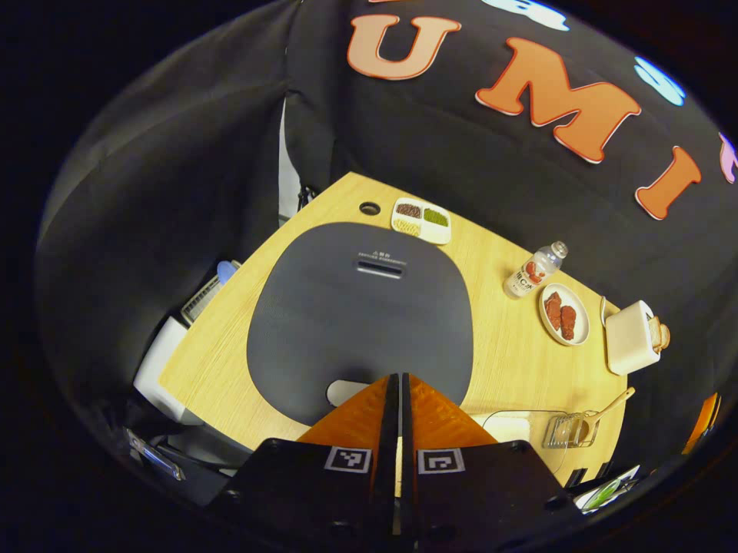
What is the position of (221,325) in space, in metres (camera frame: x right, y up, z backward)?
(-0.277, -0.099, -0.390)

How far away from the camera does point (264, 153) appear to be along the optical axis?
828 millimetres

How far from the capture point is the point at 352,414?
0.311 ft

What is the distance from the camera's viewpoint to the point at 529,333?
45.3 centimetres

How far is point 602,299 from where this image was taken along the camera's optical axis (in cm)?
56.6

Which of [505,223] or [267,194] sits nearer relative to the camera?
[505,223]

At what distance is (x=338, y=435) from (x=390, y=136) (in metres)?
0.782

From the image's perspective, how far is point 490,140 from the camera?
18.77 inches

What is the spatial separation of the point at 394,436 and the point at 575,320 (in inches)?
26.57

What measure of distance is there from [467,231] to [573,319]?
41.5 cm

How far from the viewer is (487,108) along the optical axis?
1.347ft

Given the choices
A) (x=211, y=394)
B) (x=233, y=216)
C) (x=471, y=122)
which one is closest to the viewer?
(x=211, y=394)

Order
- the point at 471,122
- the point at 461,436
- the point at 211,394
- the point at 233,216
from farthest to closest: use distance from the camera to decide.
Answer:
the point at 233,216 > the point at 471,122 > the point at 211,394 > the point at 461,436

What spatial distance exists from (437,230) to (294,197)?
0.841 meters

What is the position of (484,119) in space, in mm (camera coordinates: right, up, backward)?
(268, 447, -440)

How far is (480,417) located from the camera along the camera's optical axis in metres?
0.330

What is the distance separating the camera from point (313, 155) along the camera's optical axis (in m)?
0.903

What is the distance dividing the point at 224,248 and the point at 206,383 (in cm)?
81.7

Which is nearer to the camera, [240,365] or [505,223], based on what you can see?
[240,365]

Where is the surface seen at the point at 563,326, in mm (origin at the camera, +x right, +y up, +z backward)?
(476, -144, -458)

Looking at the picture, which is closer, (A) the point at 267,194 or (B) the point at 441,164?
(B) the point at 441,164

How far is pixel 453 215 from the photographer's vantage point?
2.266 ft

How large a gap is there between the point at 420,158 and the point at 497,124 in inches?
10.35
